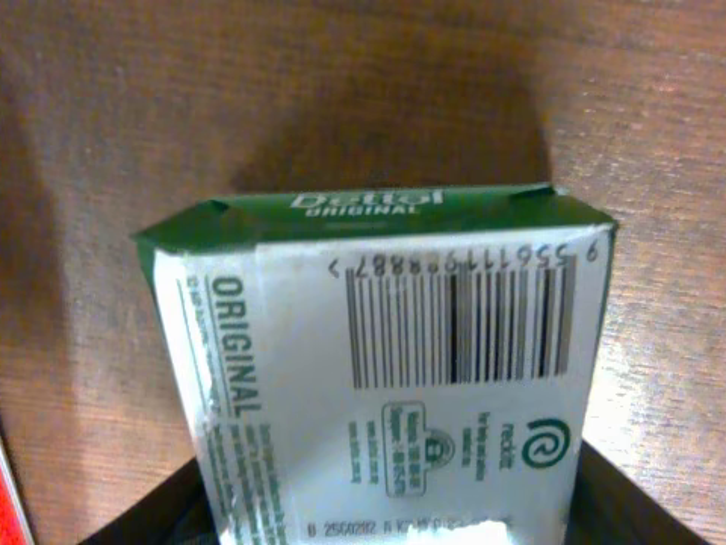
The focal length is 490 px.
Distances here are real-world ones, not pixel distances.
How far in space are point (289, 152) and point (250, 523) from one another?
5.2cm

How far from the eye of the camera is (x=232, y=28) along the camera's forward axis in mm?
68

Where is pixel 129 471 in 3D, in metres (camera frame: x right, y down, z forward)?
(-0.049, 0.042, 0.104)

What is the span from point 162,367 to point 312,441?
0.045 m

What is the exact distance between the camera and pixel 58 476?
10.6cm

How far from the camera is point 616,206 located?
0.245 feet

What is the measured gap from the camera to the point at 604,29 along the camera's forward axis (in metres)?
0.065

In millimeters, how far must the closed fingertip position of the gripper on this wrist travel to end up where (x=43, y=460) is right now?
71

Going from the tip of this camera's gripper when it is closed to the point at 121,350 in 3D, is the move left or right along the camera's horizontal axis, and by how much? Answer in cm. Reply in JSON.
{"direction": "left", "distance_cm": 4.8}

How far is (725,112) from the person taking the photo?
68 mm

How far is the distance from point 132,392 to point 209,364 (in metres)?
0.048

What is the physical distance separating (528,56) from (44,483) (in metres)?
0.125

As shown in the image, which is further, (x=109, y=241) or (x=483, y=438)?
(x=109, y=241)

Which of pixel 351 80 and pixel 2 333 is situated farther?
pixel 2 333

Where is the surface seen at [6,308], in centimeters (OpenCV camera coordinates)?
(-6.3, 0.6, 8.9)

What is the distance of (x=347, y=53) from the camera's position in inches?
2.69

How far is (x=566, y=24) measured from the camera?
0.214 ft

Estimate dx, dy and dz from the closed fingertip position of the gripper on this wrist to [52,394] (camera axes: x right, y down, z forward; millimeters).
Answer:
(-64, -11, 2)

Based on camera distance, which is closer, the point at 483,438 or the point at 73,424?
the point at 483,438

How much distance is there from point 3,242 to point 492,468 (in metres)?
0.085

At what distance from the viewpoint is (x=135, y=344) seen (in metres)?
0.091

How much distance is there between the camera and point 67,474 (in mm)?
106

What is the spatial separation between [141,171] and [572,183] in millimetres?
67

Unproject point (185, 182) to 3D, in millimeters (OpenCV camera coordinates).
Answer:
(-28, -14, 78)
